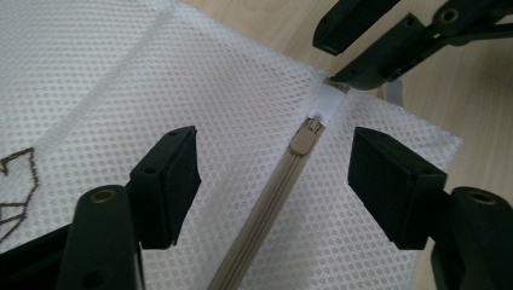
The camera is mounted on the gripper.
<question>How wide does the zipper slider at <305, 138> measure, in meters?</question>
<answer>roughly 0.012 m</answer>
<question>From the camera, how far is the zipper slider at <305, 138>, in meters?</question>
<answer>Looks like 0.153 m.</answer>
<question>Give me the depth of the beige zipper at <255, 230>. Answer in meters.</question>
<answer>Somewhere near 0.134 m.</answer>
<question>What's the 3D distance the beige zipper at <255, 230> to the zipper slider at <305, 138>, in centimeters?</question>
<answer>Around 5.9 cm.</answer>
